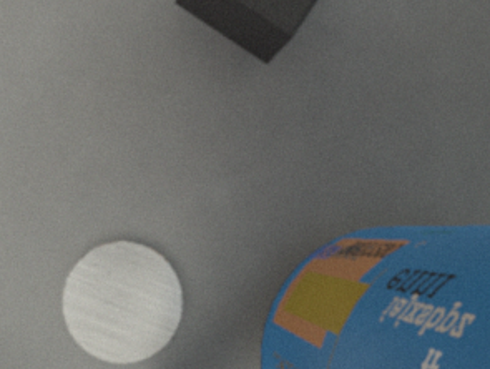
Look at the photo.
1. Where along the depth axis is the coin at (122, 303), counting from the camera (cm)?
About 14.0 centimetres
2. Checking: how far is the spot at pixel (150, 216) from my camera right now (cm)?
About 14.4 centimetres
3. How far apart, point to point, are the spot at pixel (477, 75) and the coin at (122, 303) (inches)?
About 3.5 inches
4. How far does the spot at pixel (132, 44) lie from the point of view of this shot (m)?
About 0.146 metres
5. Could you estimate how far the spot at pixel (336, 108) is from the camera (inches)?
About 6.0 inches
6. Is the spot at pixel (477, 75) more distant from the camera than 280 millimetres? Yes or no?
No
